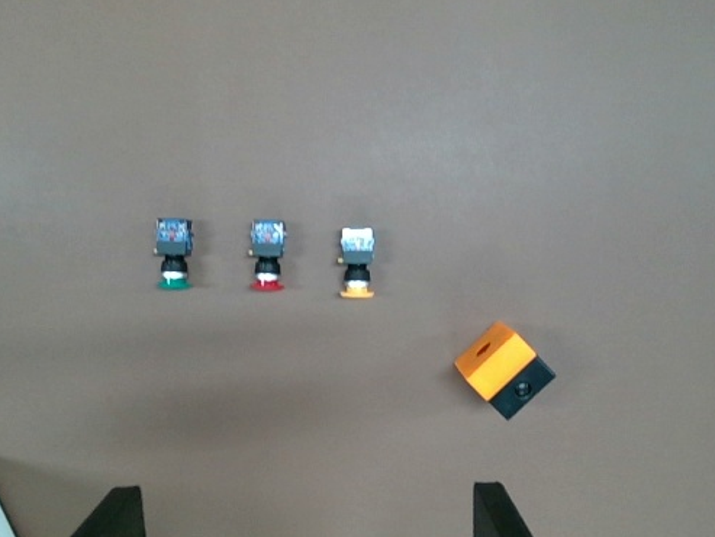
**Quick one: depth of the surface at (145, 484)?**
From the viewpoint of this photo, the surface at (145, 484) is 26.4in away.

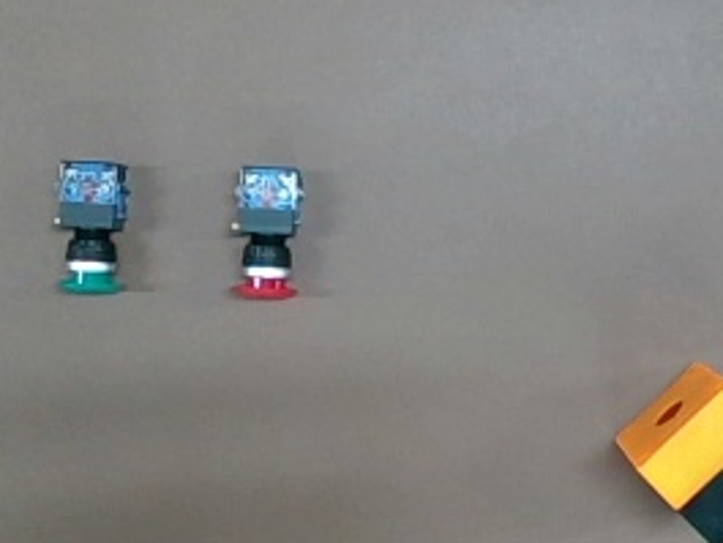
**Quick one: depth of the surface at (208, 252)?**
From the viewpoint of this photo, the surface at (208, 252) is 26.0in away.

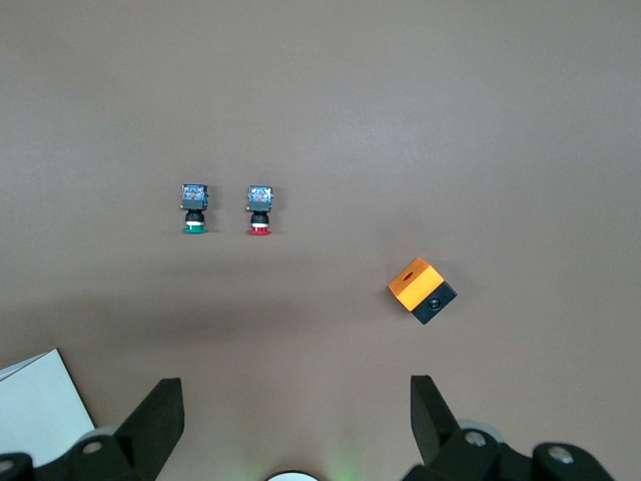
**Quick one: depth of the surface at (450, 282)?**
From the viewpoint of this photo, the surface at (450, 282) is 26.2in away.

